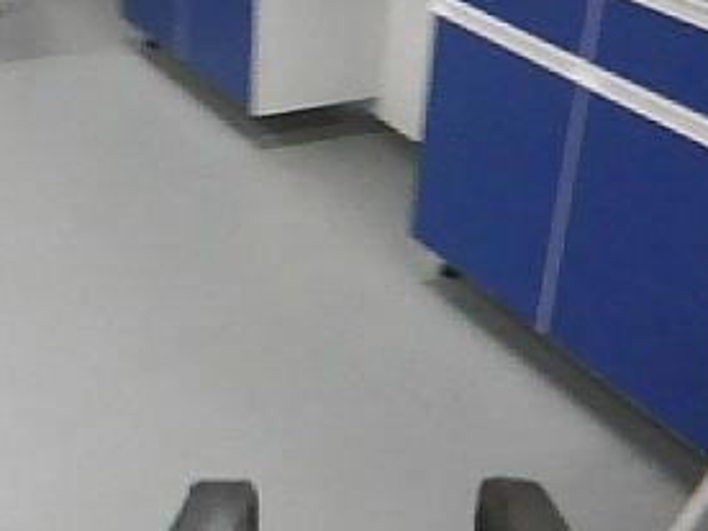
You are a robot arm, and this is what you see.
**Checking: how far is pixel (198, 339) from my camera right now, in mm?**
approximately 2113 mm

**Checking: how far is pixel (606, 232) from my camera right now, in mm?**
approximately 1862 mm

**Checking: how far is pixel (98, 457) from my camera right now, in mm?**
approximately 1816 mm

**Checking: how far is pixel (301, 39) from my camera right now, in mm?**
approximately 2740 mm

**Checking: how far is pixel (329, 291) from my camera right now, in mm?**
approximately 2291 mm

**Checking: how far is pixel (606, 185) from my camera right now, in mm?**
approximately 1843 mm

